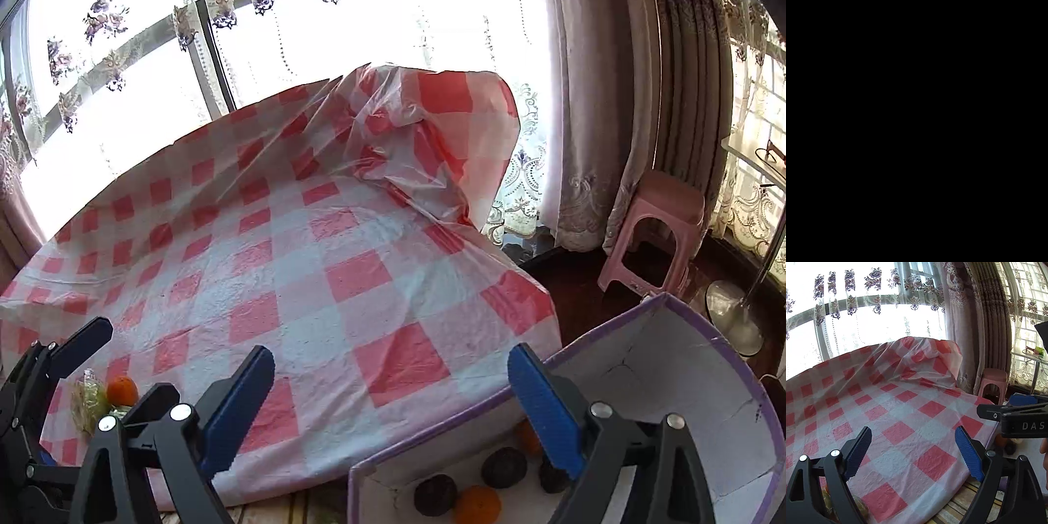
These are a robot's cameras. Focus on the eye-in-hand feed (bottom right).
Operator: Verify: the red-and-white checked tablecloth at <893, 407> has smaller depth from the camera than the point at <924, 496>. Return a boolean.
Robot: false
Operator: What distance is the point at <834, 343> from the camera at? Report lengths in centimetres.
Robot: Its depth is about 51.3 centimetres.
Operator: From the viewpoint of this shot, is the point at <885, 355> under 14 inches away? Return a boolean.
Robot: false
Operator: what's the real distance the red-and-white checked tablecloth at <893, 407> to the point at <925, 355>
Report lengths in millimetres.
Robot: Just about 201 millimetres.
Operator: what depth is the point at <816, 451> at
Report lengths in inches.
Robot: The camera is 8.3 inches from the point at <816, 451>.
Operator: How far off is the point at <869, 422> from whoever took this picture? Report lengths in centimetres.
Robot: Somewhere near 30.5 centimetres.
